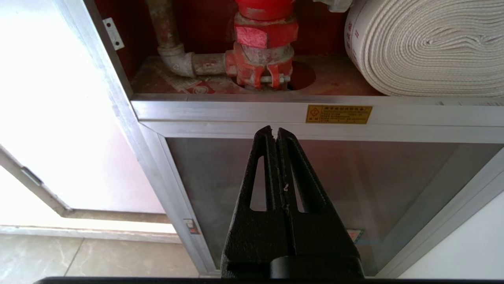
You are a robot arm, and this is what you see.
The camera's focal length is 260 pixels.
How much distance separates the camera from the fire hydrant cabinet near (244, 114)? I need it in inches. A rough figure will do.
About 15 in.
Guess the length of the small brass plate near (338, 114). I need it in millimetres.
About 90 mm.
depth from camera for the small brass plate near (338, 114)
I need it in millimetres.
About 366 mm.
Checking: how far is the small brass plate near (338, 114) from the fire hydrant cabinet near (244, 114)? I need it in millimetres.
About 137 mm.
